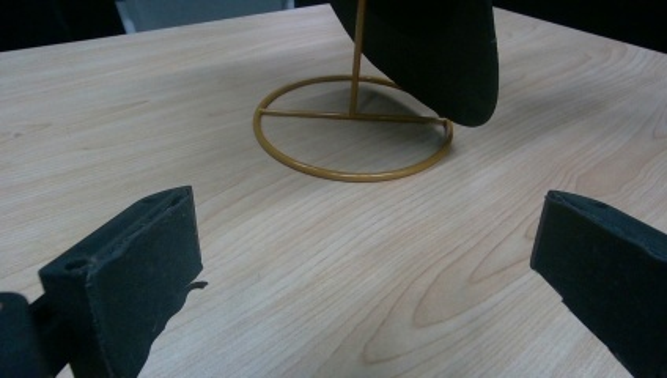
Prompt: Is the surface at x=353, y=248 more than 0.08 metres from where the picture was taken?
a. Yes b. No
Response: a

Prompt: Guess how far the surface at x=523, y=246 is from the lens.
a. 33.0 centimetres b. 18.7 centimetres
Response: b

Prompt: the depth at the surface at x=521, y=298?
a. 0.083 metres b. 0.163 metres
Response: b

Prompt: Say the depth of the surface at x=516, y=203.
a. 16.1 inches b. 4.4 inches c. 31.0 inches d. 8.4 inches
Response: d

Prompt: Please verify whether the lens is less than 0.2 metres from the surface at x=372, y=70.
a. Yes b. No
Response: b

